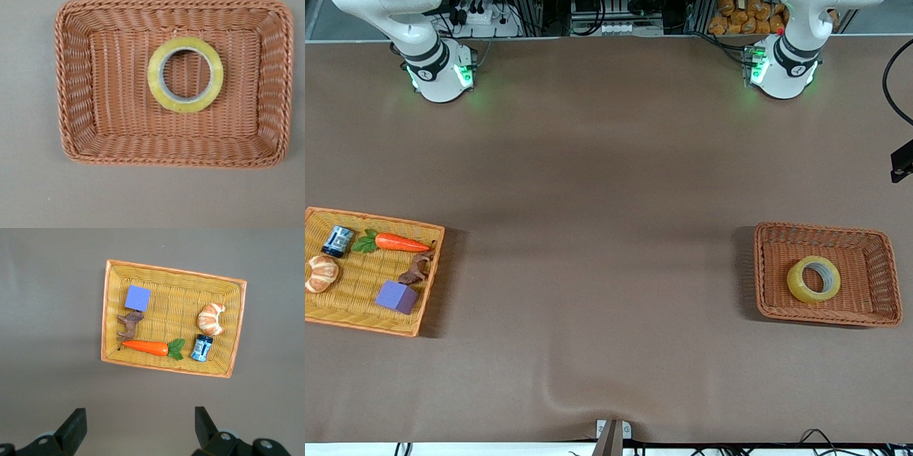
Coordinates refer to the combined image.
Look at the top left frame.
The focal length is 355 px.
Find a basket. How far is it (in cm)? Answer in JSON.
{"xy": [78, 78], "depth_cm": 55.5}
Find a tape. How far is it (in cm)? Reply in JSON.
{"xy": [185, 75], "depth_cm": 56.3}
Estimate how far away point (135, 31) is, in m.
0.555
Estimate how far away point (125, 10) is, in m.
0.508
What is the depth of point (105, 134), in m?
0.587
